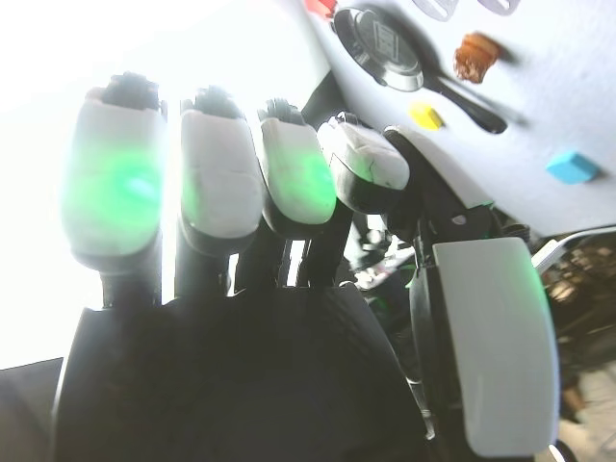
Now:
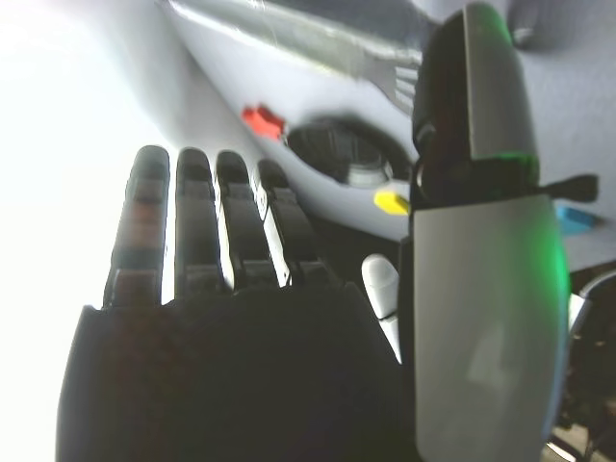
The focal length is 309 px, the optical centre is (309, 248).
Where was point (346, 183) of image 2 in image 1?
[383, 83]
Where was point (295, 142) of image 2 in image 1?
[341, 28]
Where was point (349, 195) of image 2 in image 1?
[386, 99]
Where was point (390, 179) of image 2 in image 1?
[420, 88]
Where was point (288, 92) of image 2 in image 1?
out of view
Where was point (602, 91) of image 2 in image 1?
out of view
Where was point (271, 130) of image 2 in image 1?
[322, 11]
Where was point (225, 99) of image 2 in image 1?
out of view
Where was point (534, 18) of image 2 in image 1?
out of view
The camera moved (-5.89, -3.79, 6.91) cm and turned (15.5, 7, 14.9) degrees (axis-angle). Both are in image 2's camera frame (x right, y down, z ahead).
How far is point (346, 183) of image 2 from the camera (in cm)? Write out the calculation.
In image 1: (383, 83)
Lens distortion: small
Without the rotation = (383, 83) rotated by (-15.5, -7, -14.9) degrees = (309, 173)
Shift in x = 309 - 346 = -37 px
Pixels from centre = 309 - 309 = 0 px
Depth = (focal length × move right - pixels from centre × move ahead) / shift = (309 × (-5.89) - 0 × 6.91) / (-37) = (-1820.01 - 0) / (-37) = -1820.01 / (-37) = 49.2 cm
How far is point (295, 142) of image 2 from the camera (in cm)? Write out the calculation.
In image 1: (341, 28)
Lens distortion: too large to triangulate
Depth ≈ 45.0 cm
